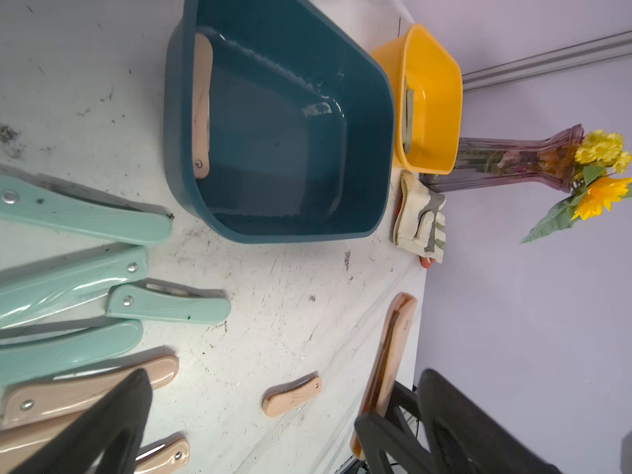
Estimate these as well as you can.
Prompt: which one closer to camera, the point at (281, 156) or the point at (184, 361)?
Response: The point at (184, 361).

Prompt: which one closer to camera, the point at (389, 298) or the point at (63, 79)?
Response: The point at (63, 79).

Prompt: which one closer to camera, the point at (425, 68) or the point at (596, 236)?
Response: The point at (425, 68).

Prompt: Tell me the distance between the camera and the point at (70, 384).
Response: About 15.2 cm.

